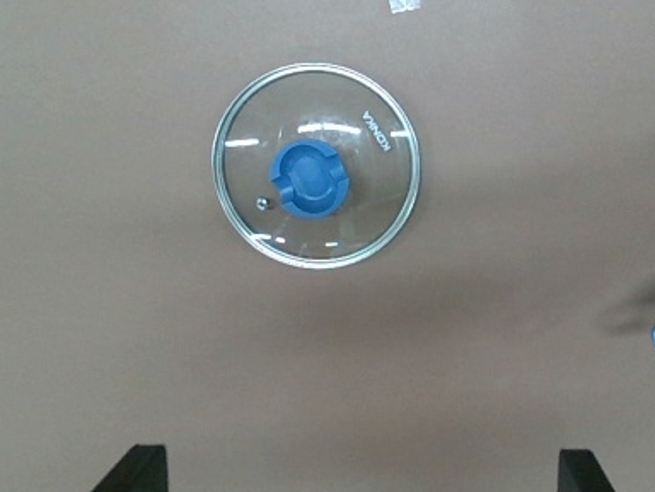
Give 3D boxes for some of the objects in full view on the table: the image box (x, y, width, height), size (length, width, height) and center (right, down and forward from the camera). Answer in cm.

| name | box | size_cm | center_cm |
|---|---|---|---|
| glass pot lid | [213, 63, 207, 205] | [16.6, 16.3, 5.7] | [-1.1, -5.6, 52.6] |

